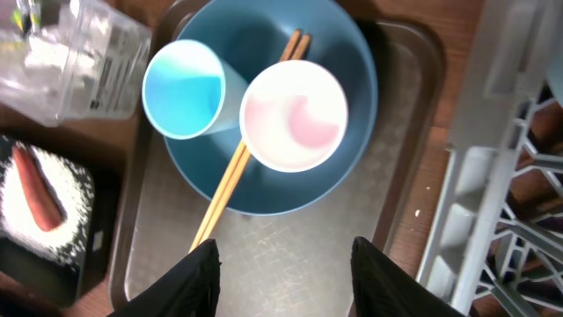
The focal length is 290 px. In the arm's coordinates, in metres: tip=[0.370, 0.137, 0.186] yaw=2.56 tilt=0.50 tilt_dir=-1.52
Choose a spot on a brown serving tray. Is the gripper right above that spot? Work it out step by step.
Brown serving tray: pixel (286, 278)
Spot straight below the gripper: (340, 187)
Error right in the image: about -0.055 m
Error up in the image: about -0.100 m
Image right, in the arm's axes = (cos(yaw), sin(yaw)) = (cos(2.56), sin(2.56)) = (-0.836, 0.549)
Image up, in the arm's axes = (-sin(yaw), cos(yaw)) = (-0.549, -0.836)
Move = error right * image right + error up * image up = -0.055 * (-0.836, 0.549) + (-0.100) * (-0.549, -0.836) = (0.101, 0.053) m
Target = tip + move = (0.370, 0.137) + (0.101, 0.053) = (0.471, 0.190) m
Length of the move = sqrt(0.101^2 + 0.053^2) = 0.114 m
Lined up (within 0.02 m)? 0.114 >= 0.02, so no
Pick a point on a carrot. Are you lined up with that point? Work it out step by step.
Carrot: pixel (47, 217)
Spot straight below the gripper: (340, 187)
Error right in the image: about -0.383 m
Error up in the image: about -0.055 m
Image right, in the arm's axes = (cos(yaw), sin(yaw)) = (cos(2.56), sin(2.56)) = (-0.836, 0.549)
Image up, in the arm's axes = (-sin(yaw), cos(yaw)) = (-0.549, -0.836)
Move = error right * image right + error up * image up = -0.383 * (-0.836, 0.549) + (-0.055) * (-0.549, -0.836) = (0.350, -0.164) m
Target = tip + move = (0.370, 0.137) + (0.350, -0.164) = (0.720, -0.027) m
Length of the move = sqrt(0.350^2 + (-0.164)^2) = 0.387 m
Lined up (within 0.02 m)? 0.387 >= 0.02, so no
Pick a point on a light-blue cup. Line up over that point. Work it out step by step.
Light-blue cup: pixel (194, 87)
Spot straight below the gripper: (340, 187)
Error right in the image: about -0.138 m
Error up in the image: about 0.097 m
Image right, in the arm's axes = (cos(yaw), sin(yaw)) = (cos(2.56), sin(2.56)) = (-0.836, 0.549)
Image up, in the arm's axes = (-sin(yaw), cos(yaw)) = (-0.549, -0.836)
Move = error right * image right + error up * image up = -0.138 * (-0.836, 0.549) + 0.097 * (-0.549, -0.836) = (0.062, -0.157) m
Target = tip + move = (0.370, 0.137) + (0.062, -0.157) = (0.432, -0.020) m
Length of the move = sqrt(0.062^2 + (-0.157)^2) = 0.169 m
Already lined up (within 0.02 m)? 0.169 >= 0.02, so no
